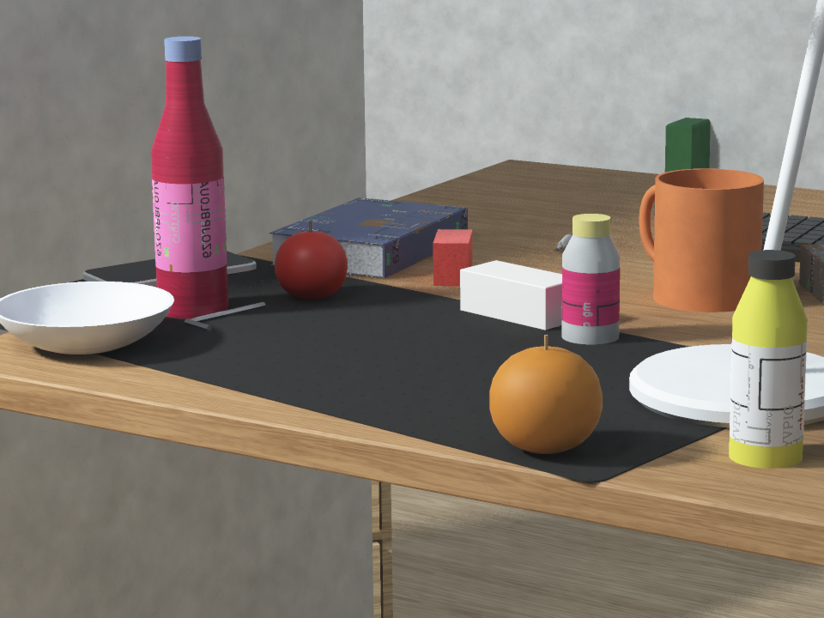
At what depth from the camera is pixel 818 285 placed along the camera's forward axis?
1817 mm

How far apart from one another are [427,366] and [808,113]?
352 millimetres

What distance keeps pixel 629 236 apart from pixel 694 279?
29.0cm

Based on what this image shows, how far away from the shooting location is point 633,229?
2.098 meters

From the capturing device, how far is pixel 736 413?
4.604 ft

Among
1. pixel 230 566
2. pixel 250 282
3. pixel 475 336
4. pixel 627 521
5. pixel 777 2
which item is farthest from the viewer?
pixel 777 2

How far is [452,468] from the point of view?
4.698 ft

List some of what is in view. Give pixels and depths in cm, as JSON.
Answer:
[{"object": "box", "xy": [512, 293], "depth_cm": 174.9}, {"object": "hex key", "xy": [221, 314], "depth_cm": 178.3}]

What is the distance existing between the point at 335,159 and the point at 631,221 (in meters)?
0.506

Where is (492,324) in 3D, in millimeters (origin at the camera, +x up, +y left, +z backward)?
(-12, -66, -1754)

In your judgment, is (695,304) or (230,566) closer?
(695,304)

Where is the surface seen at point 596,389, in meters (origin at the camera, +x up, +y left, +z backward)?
(-0.053, -0.122, -1.411)

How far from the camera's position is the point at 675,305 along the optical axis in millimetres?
1798

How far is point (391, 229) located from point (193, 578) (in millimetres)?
604

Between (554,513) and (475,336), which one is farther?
(475,336)

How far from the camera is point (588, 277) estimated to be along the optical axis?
5.500ft

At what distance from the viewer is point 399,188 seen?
14.262 ft

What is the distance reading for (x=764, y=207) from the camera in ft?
7.191
